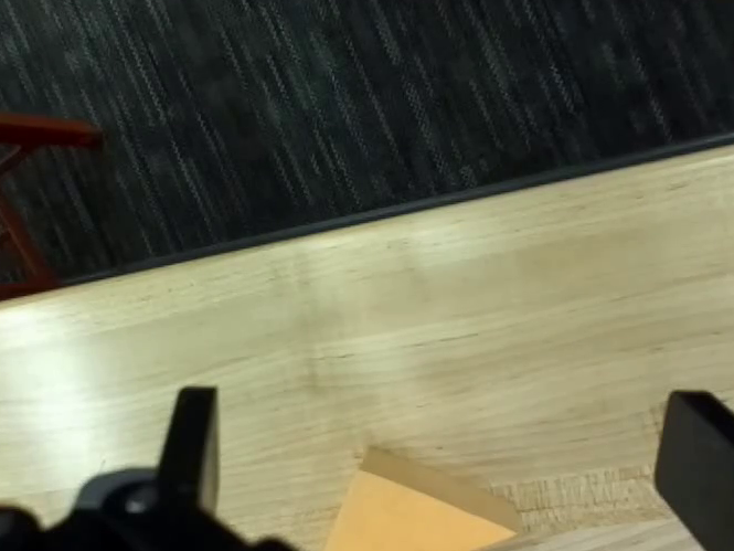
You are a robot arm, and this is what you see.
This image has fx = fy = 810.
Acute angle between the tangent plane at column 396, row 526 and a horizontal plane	0°
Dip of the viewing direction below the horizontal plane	81°
